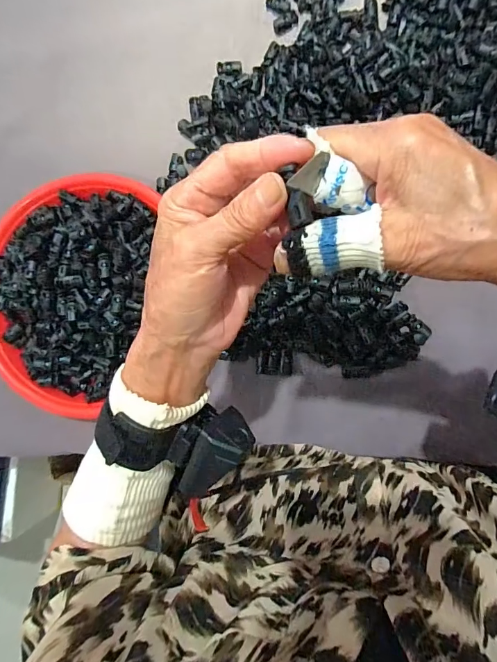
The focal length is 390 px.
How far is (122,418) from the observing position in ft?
0.790

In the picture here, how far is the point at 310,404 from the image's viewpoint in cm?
41.8

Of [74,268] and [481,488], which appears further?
[74,268]

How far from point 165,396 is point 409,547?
21.2 centimetres

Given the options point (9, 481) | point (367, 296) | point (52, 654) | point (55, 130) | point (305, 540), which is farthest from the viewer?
point (9, 481)

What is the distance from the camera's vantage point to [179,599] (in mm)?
269

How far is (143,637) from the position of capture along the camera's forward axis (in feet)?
0.764

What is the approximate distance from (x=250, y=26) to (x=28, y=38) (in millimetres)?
273

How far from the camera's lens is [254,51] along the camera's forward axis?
1.430 feet

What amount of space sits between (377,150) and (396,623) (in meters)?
0.250

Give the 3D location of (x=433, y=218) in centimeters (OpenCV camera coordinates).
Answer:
(7.6, -4.6, 16.1)

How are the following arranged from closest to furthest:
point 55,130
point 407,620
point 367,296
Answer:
1. point 407,620
2. point 367,296
3. point 55,130

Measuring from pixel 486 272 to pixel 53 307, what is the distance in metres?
0.400

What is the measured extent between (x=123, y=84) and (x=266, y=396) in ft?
1.382

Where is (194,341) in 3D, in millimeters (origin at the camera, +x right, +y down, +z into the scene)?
(-30, 6, 216)

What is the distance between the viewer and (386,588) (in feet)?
0.838

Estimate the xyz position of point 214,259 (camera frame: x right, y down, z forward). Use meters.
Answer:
(-0.016, -0.034, 0.187)

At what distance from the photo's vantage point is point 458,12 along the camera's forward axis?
397mm

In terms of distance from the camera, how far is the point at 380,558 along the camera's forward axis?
0.288 metres

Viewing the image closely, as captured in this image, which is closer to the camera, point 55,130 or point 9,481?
point 55,130

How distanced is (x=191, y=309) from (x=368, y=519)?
246 mm

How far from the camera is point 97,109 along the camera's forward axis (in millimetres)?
492

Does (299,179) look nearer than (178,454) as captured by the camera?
Yes
